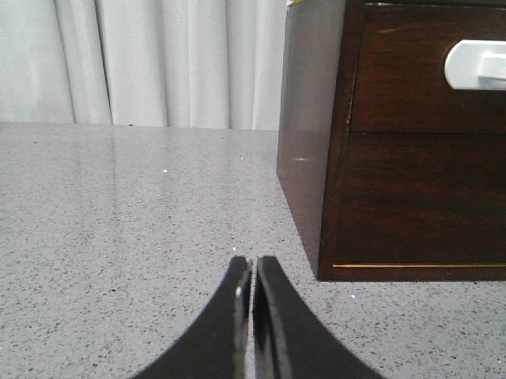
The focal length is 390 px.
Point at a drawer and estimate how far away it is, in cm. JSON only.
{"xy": [411, 88], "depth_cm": 25.1}
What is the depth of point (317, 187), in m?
0.29
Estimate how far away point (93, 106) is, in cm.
74.3
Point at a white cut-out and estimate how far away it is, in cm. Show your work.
Pixel: (477, 65)
Edge pixels: (474, 89), (475, 40)
Size in the image = √((475 - 474)² + (89 - 40)²) = 49 px
Physical size ≈ 3.0 cm
Depth = focal length × physical size / size in the image = 390 × 3.0 / 49 = 23.9 cm
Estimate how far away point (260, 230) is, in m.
0.37
